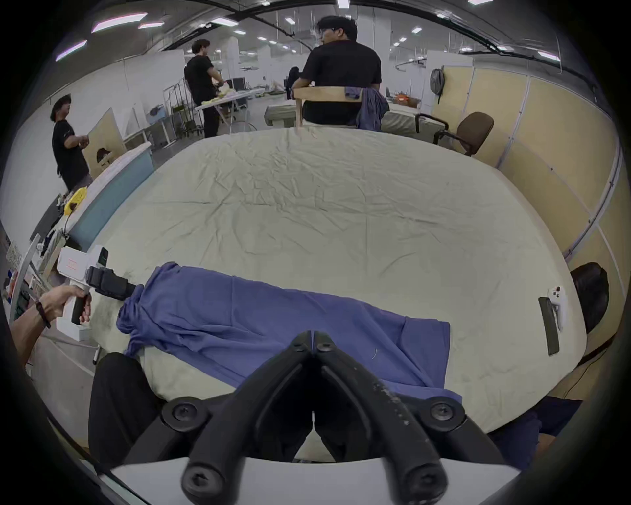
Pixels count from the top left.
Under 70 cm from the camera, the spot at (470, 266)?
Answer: yes
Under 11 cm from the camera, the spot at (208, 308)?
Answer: no
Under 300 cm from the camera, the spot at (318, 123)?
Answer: yes
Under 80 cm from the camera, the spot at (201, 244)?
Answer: yes
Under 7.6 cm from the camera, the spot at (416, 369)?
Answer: no
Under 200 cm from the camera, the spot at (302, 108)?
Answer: yes
